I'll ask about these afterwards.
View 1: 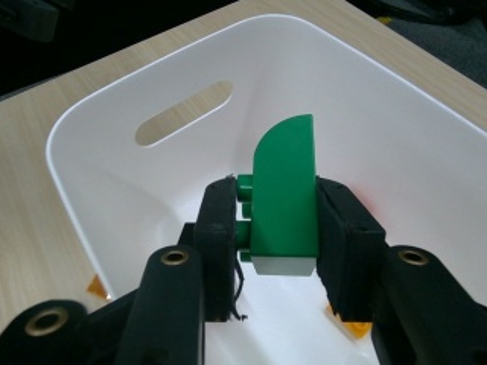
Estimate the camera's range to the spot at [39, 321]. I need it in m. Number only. 0.057
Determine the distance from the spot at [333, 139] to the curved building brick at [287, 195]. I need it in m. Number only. 0.178
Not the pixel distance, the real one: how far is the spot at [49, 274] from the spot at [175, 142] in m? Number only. 0.165
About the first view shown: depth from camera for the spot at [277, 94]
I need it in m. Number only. 0.271
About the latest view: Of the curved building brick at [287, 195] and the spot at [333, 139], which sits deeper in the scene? spot at [333, 139]
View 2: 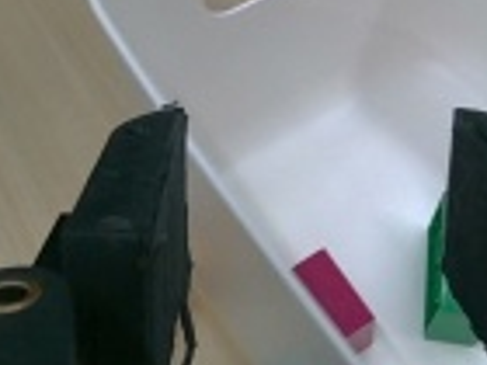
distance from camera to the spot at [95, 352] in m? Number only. 0.073
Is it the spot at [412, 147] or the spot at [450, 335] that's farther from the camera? spot at [412, 147]
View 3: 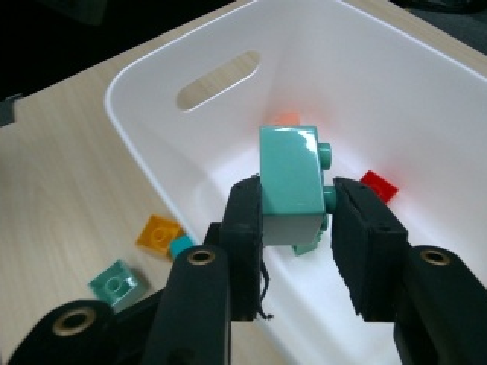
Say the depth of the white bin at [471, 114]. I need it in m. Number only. 0.199
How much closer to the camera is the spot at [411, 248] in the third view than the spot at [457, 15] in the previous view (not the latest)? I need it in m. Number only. 0.261
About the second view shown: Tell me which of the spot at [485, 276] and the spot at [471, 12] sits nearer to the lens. spot at [485, 276]
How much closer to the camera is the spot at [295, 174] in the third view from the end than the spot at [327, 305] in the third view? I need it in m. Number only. 0.164
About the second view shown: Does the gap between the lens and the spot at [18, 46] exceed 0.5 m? Nope
